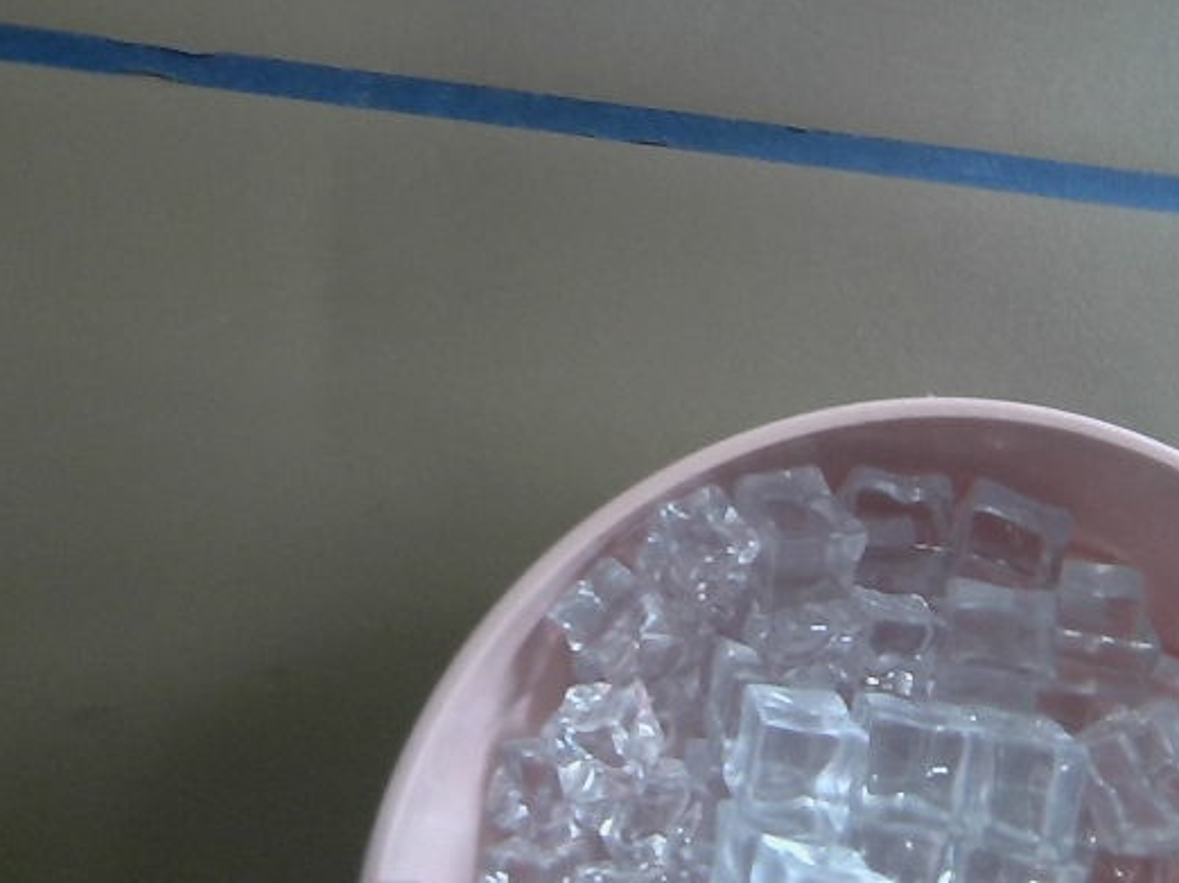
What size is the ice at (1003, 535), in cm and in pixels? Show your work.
Real size ≈ 2.4 cm
Endpoints: (953, 520), (1061, 554)
Size in the image = √((1061 - 953)² + (554 - 520)²) = 113 px
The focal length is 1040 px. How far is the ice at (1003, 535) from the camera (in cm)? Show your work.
Distance from the camera = focal length · real size / size in the image = 1040 · 2.4 / 113 = 22.1 cm
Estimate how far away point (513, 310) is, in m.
0.280
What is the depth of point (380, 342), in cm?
27.9
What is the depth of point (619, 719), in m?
0.226
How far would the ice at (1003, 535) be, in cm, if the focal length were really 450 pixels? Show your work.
Distance from the camera = focal length · real size / size in the image = 450 · 2.4 / 113 = 9.6 cm
